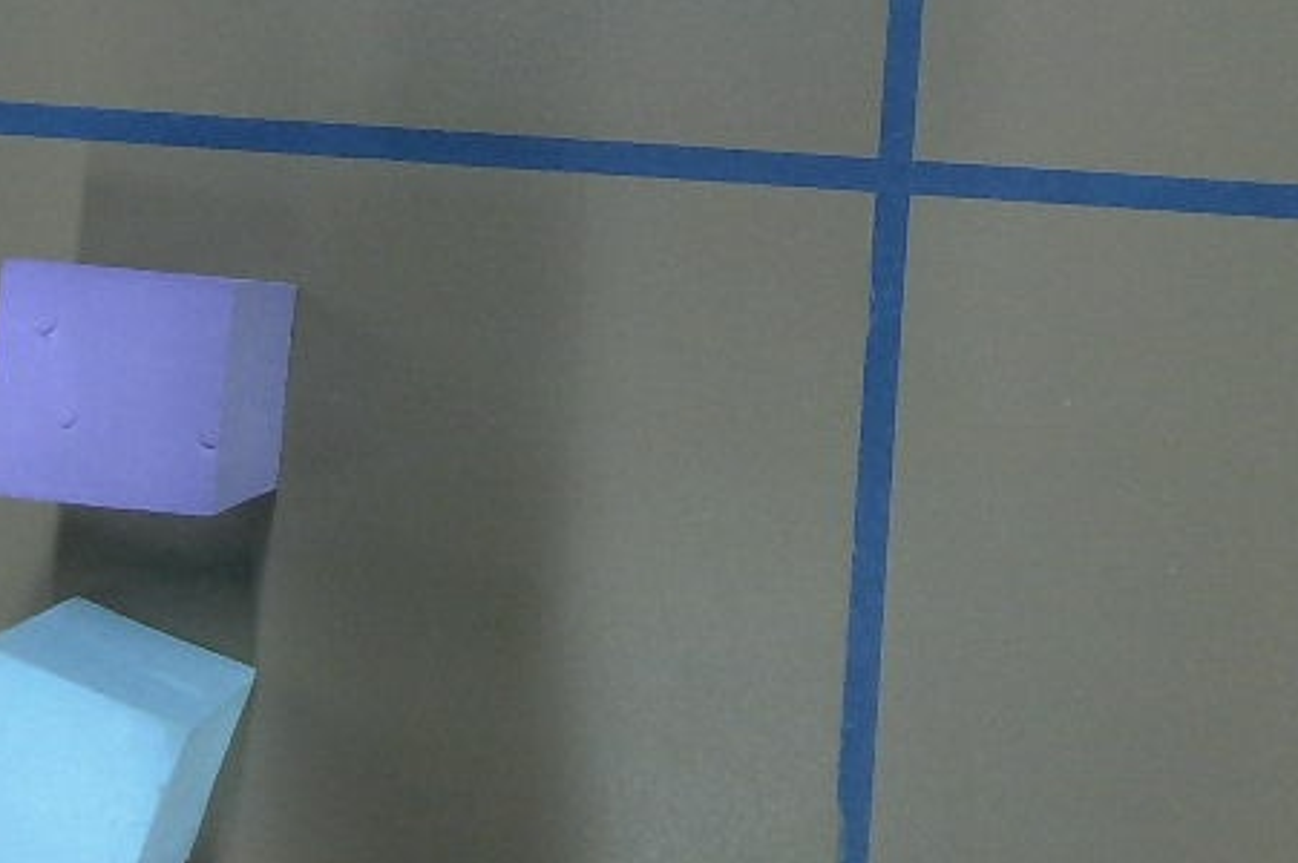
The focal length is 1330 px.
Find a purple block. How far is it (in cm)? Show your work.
Pixel: (136, 389)
Edges: (125, 508), (147, 270)
Span in pixels = sqrt((147 - 125)^2 + (508 - 270)^2) = 239 px
Actual span ≈ 6.0 cm
Distance = focal length * actual span / span in pixels = 1330 * 6.0 / 239 = 33.4 cm
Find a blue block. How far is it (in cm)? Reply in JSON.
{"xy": [59, 812], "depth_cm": 32.8}
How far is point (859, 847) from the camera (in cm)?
37.9
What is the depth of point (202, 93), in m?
0.399
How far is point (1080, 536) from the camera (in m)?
0.381
